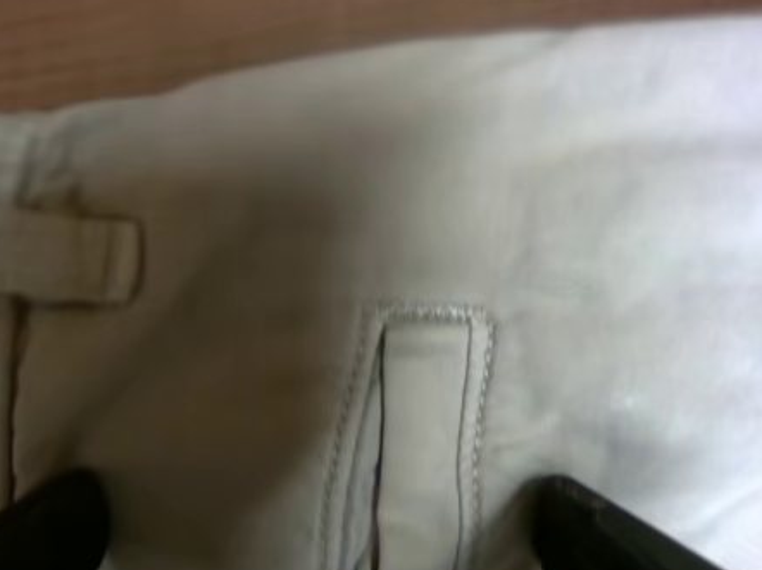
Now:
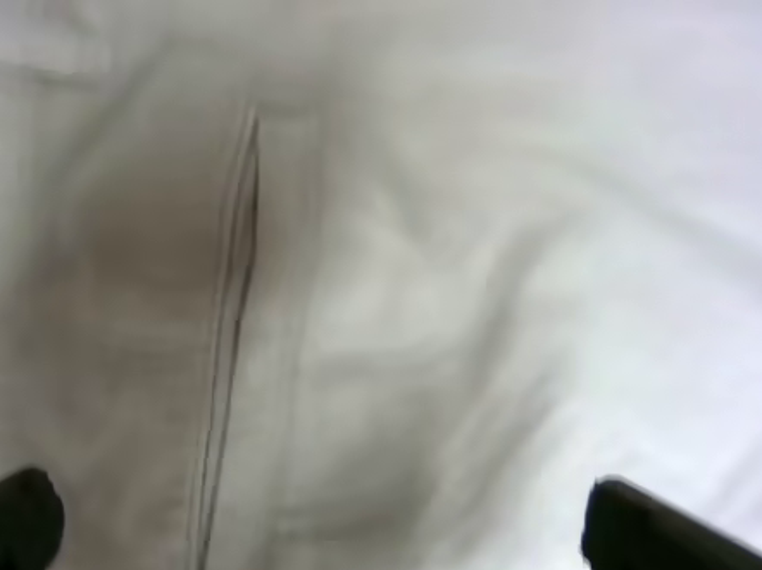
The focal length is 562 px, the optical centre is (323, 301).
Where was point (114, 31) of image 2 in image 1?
out of view
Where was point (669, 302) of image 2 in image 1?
out of view
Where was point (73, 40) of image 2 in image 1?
out of view
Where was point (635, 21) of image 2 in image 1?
out of view
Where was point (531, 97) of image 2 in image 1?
out of view
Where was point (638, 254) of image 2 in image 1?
out of view
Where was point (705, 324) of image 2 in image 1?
out of view
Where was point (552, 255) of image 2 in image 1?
out of view
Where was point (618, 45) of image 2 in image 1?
out of view
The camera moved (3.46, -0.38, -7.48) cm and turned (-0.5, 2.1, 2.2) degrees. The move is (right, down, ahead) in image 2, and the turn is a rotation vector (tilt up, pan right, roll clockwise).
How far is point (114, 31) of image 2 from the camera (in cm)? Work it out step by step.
Same point in image 1: out of view, so can't triangulate
Depth by eye ~ 16.8 cm
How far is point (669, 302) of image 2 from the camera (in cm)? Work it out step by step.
Same point in image 1: out of view, so can't triangulate
Depth by eye ~ 18.2 cm
